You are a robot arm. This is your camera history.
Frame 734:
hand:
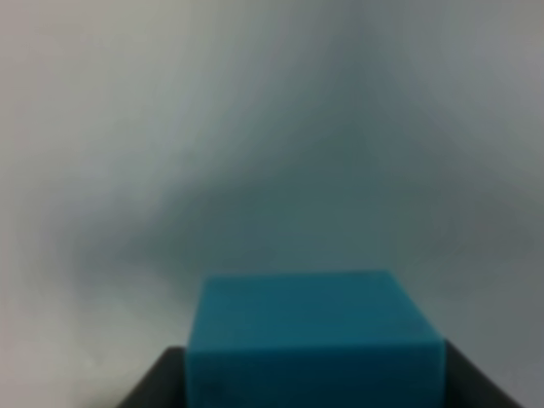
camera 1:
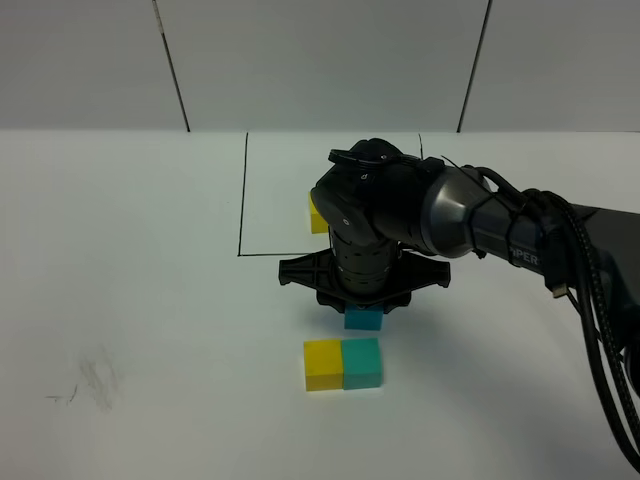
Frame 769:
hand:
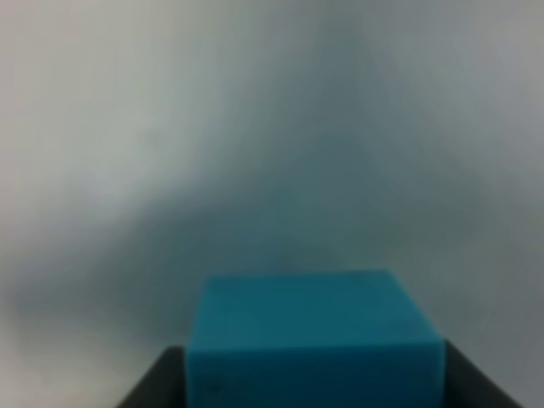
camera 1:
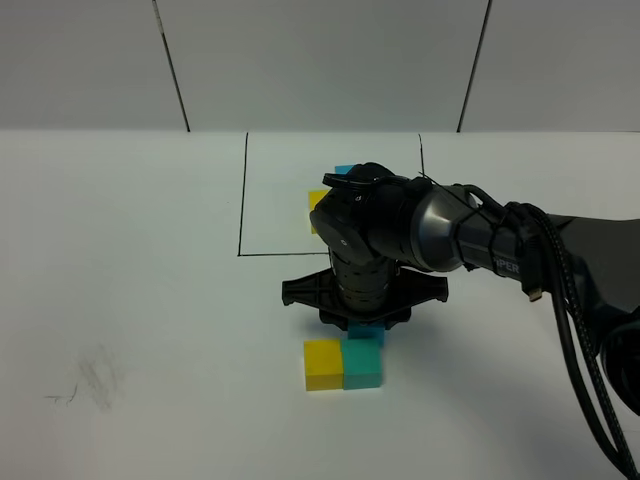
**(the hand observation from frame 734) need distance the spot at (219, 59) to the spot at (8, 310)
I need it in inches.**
around 3.6 inches

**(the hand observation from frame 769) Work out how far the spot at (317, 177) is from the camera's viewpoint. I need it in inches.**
around 5.6 inches

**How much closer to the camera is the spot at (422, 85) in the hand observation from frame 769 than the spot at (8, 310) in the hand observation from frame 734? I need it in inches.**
1.4 inches

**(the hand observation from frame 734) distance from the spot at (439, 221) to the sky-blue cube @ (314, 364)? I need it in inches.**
around 3.0 inches

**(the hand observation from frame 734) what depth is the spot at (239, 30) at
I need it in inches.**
around 6.5 inches

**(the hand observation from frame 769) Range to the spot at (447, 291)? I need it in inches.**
around 5.8 inches

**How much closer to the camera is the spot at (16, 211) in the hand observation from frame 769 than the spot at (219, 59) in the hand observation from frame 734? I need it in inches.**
1.0 inches

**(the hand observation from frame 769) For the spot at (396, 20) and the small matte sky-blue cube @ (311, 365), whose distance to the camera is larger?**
the spot at (396, 20)

